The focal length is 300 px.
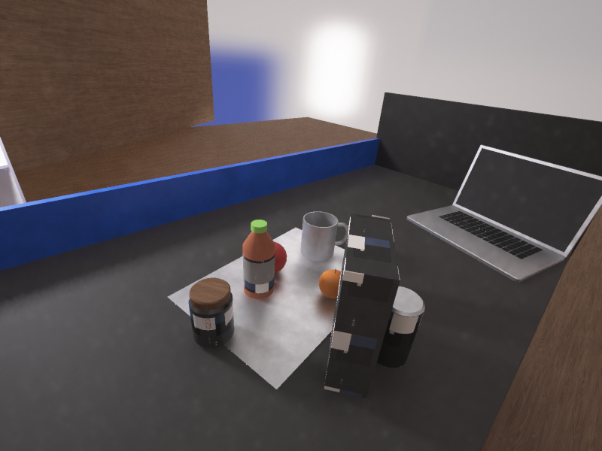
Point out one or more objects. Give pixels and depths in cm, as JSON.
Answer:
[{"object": "can", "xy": [401, 328], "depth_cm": 44.5}, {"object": "jar", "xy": [211, 312], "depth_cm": 46.1}, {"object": "box", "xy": [362, 304], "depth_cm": 36.4}, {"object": "bottle", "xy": [259, 261], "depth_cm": 56.7}]

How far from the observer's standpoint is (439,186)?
1.29m

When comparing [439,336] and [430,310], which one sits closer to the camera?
[439,336]

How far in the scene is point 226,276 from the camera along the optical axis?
0.66 meters

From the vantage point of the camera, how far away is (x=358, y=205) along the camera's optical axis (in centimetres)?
105.4

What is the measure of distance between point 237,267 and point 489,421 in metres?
0.53

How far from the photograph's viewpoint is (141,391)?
43.0 centimetres

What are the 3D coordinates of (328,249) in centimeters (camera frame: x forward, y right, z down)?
(73.3, 6.7, 5.7)

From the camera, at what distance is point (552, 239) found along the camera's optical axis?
33.21 inches

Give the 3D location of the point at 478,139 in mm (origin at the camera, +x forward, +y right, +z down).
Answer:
(1147, 675, -327)

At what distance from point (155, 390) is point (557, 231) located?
1025mm

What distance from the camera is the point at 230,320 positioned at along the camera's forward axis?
49.6cm

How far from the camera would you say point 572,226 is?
80.8 cm

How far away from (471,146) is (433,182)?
20.8 centimetres

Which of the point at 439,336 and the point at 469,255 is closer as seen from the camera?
the point at 439,336

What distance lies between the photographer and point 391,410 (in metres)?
0.43

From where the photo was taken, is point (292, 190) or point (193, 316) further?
point (292, 190)

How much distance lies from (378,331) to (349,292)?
0.07 meters
